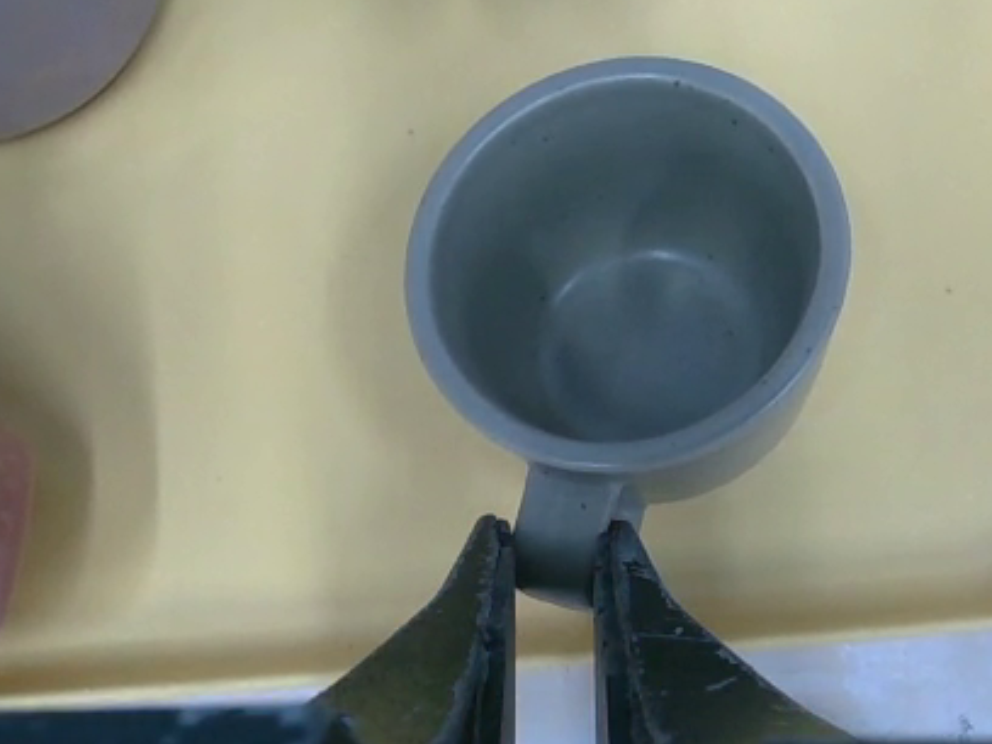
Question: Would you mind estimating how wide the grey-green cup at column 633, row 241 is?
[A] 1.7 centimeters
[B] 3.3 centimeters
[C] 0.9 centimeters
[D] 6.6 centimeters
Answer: D

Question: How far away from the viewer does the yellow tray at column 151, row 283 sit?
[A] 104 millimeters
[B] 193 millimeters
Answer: B

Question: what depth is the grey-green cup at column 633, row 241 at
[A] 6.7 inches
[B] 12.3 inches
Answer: A

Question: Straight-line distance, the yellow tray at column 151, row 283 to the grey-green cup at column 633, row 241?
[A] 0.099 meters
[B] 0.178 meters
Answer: A

